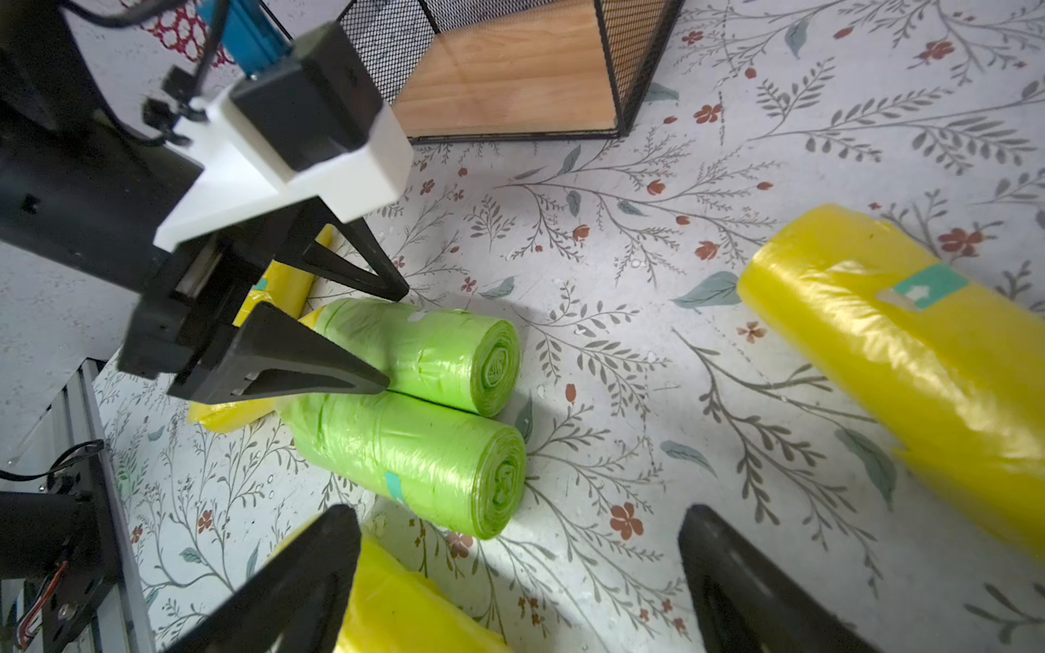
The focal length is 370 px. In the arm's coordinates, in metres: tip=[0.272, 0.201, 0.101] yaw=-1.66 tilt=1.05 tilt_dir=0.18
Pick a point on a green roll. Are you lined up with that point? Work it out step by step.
Green roll: pixel (448, 357)
Spot straight below the gripper: (605, 538)
Gap right in the image ~ -0.060 m
Gap up in the image ~ 0.074 m
Image right, in the arm's axes = (cos(yaw), sin(yaw)) = (cos(-1.66), sin(-1.66)) = (-0.089, -0.996)
Image up, in the arm's axes = (-sin(yaw), cos(yaw)) = (0.996, -0.089)
Move = gap right * image right + gap up * image up = -0.060 * (-0.089, -0.996) + 0.074 * (0.996, -0.089) = (0.079, 0.053) m
New position = tip + move = (0.272, 0.201) + (0.079, 0.053) = (0.351, 0.254) m
Length of the move = sqrt(0.079**2 + 0.053**2) = 0.095 m
Lined up (within 0.02 m)? 0.095 >= 0.02, so no
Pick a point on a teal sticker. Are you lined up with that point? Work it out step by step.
Teal sticker: pixel (938, 282)
Spot straight below the gripper: (605, 538)
Gap right in the image ~ 0.128 m
Gap up in the image ~ 0.067 m
Image right, in the arm's axes = (cos(yaw), sin(yaw)) = (cos(-1.66), sin(-1.66)) = (-0.089, -0.996)
Image up, in the arm's axes = (-sin(yaw), cos(yaw)) = (0.996, -0.089)
Move = gap right * image right + gap up * image up = 0.128 * (-0.089, -0.996) + 0.067 * (0.996, -0.089) = (0.055, -0.133) m
New position = tip + move = (0.272, 0.201) + (0.055, -0.133) = (0.327, 0.068) m
Length of the move = sqrt(0.055**2 + (-0.133)**2) = 0.144 m
Lined up (within 0.02 m)? 0.144 >= 0.02, so no
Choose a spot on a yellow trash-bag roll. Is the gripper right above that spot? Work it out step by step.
Yellow trash-bag roll: pixel (920, 341)
Spot straight below the gripper: (605, 538)
Gap right in the image ~ 0.115 m
Gap up in the image ~ 0.048 m
Image right, in the arm's axes = (cos(yaw), sin(yaw)) = (cos(-1.66), sin(-1.66)) = (-0.089, -0.996)
Image up, in the arm's axes = (-sin(yaw), cos(yaw)) = (0.996, -0.089)
Move = gap right * image right + gap up * image up = 0.115 * (-0.089, -0.996) + 0.048 * (0.996, -0.089) = (0.038, -0.119) m
New position = tip + move = (0.272, 0.201) + (0.038, -0.119) = (0.310, 0.082) m
Length of the move = sqrt(0.038**2 + (-0.119)**2) = 0.125 m
Lined up (within 0.02 m)? 0.125 >= 0.02, so no
